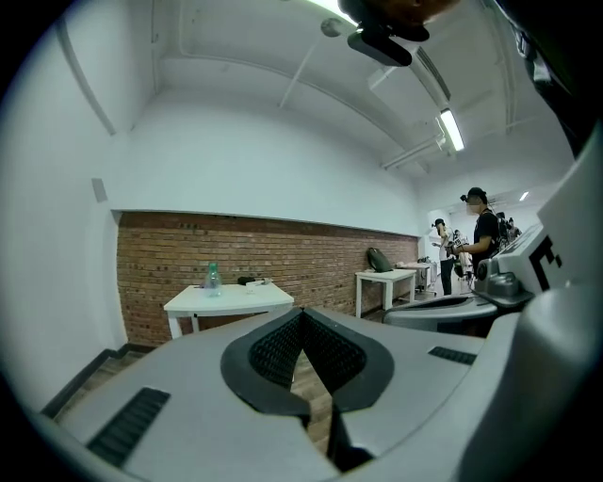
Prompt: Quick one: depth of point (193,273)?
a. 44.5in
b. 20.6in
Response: a

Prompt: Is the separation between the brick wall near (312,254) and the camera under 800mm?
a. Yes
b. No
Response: b

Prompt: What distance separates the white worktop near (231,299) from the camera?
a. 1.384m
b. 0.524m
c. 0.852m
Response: c

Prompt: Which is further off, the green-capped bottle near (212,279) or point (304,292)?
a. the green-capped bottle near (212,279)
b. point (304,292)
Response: b

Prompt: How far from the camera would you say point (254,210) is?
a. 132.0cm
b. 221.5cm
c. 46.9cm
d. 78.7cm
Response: a

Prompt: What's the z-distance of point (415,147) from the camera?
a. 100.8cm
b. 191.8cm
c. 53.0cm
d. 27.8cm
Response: b

